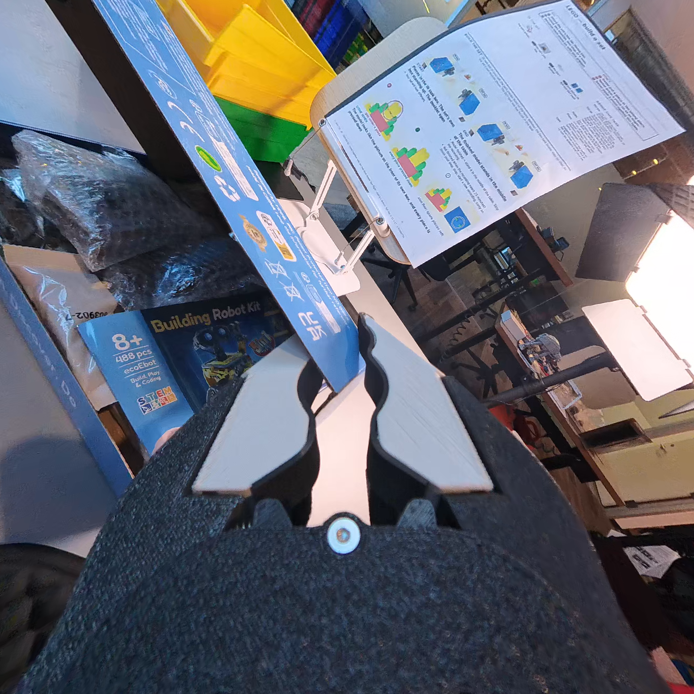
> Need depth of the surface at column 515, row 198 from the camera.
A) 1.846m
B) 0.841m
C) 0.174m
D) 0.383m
D
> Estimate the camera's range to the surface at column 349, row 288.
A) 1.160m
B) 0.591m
B
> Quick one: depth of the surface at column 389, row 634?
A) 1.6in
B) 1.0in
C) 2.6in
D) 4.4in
A
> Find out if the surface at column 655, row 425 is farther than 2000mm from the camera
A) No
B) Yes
B
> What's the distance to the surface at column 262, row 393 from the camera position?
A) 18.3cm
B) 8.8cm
B
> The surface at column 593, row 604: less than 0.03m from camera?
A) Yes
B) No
B
